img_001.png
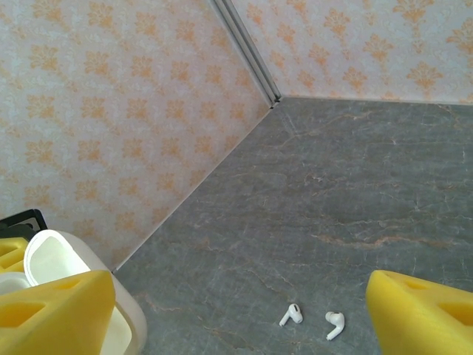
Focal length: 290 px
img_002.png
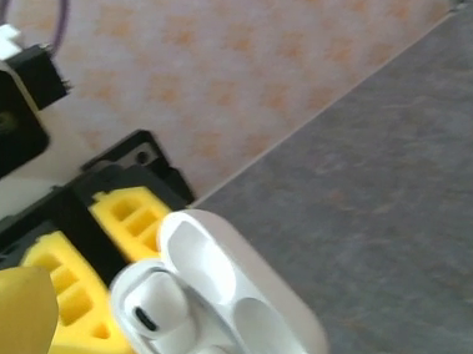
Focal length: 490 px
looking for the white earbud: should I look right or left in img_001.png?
right
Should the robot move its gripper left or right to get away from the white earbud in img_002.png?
right
